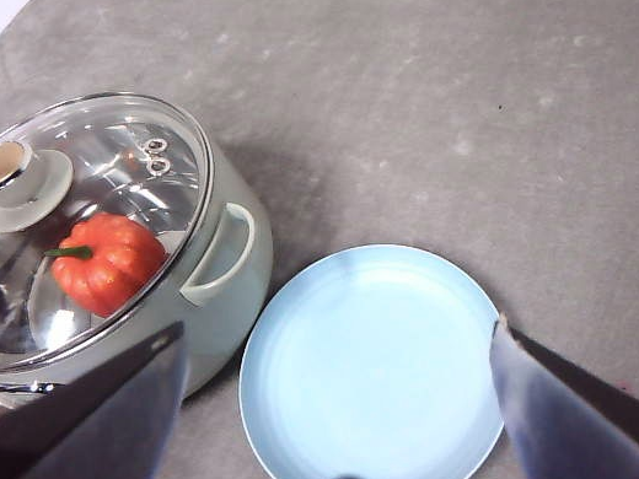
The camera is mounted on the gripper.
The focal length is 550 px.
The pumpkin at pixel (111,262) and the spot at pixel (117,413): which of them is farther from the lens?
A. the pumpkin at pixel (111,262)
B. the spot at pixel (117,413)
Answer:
A. the pumpkin at pixel (111,262)
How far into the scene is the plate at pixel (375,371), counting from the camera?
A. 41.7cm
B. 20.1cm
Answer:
A. 41.7cm
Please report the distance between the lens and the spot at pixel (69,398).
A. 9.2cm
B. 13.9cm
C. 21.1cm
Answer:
A. 9.2cm
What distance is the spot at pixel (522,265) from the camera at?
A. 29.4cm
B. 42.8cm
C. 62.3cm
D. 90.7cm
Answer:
B. 42.8cm
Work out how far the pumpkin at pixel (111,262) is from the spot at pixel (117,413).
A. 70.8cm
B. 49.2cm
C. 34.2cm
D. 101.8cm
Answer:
C. 34.2cm
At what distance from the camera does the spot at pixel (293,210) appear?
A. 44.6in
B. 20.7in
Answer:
B. 20.7in
